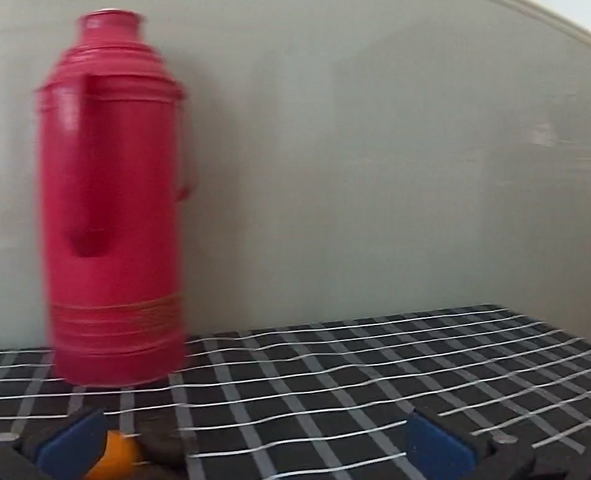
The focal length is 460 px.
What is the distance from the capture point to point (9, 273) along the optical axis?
464 mm

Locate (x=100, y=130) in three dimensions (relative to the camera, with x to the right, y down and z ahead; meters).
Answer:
(-0.156, -0.093, 0.348)

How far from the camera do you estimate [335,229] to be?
1.957ft

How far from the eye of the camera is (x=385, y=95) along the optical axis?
0.61 metres

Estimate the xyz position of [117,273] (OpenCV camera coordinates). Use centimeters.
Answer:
(-15.2, 2.6, 37.6)

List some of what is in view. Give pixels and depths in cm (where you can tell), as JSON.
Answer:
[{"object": "oranges", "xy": [113, 461]}, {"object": "tall pink thermos flask", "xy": [113, 204], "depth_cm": 36.5}]

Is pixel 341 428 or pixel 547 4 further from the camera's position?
pixel 547 4

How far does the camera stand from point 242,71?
539mm

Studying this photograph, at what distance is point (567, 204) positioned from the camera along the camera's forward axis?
2.481 feet

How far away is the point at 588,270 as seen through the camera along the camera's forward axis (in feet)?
2.62

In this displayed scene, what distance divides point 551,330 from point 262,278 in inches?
15.55

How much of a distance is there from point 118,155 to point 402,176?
393 mm

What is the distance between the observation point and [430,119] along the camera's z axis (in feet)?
2.08

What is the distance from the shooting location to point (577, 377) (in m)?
0.40

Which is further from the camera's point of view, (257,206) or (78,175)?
(257,206)

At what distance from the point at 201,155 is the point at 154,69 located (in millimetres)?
159

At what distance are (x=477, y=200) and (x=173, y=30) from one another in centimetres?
49.0

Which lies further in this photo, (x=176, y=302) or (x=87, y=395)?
(x=176, y=302)
